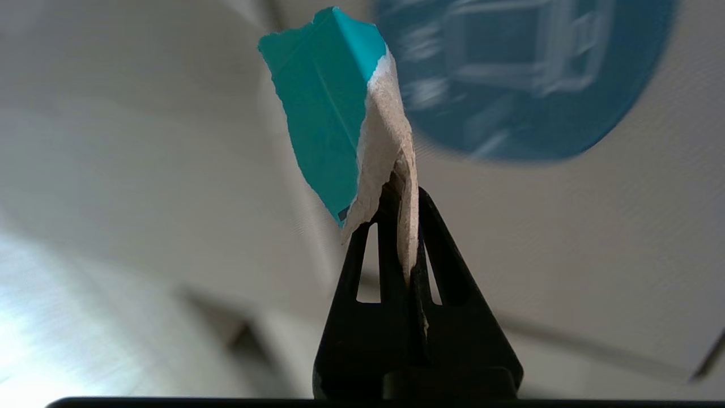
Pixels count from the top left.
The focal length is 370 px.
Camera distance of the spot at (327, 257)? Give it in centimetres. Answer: Its depth is about 20.9 centimetres.
